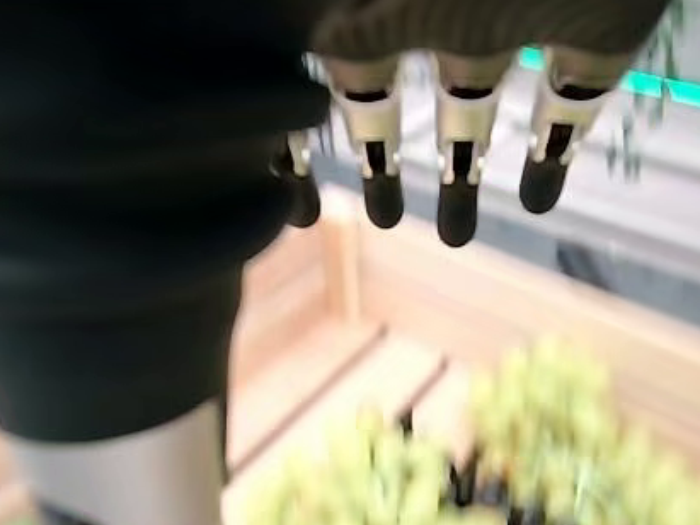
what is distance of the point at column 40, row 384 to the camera Approx. 6.3 cm.
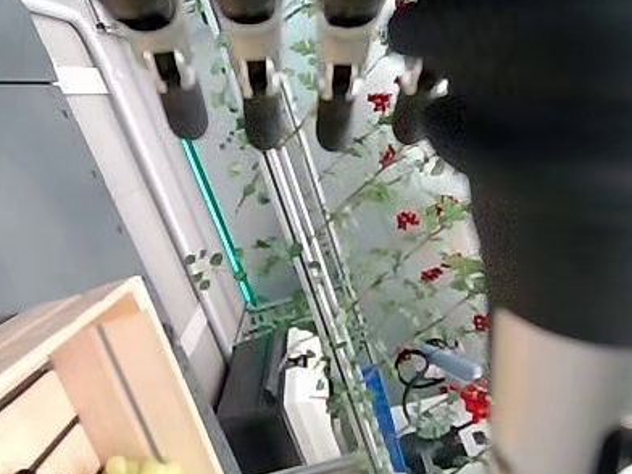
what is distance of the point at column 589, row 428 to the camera Approx. 6.9 cm.
